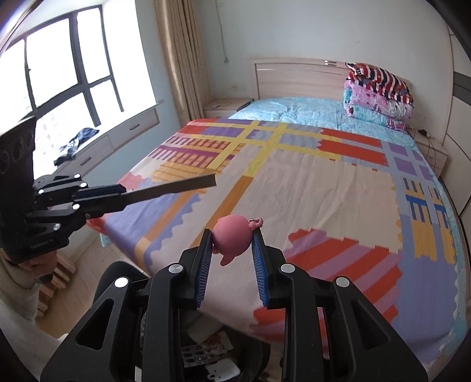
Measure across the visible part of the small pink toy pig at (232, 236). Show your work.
Actual span ≈ 2.6 cm
Endpoints: (214, 226), (249, 246)
Span in pixels = √((249 - 214)² + (246 - 226)²) = 40 px
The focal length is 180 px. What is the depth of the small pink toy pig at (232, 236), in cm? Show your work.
Depth = focal length × actual span / span in pixels = 180 × 2.6 / 40 = 11.7 cm
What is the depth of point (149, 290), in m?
0.07
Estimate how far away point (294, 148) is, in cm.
39.2
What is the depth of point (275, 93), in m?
1.80
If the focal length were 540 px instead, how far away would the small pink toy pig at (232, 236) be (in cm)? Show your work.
Depth = focal length × actual span / span in pixels = 540 × 2.6 / 40 = 35.1 cm
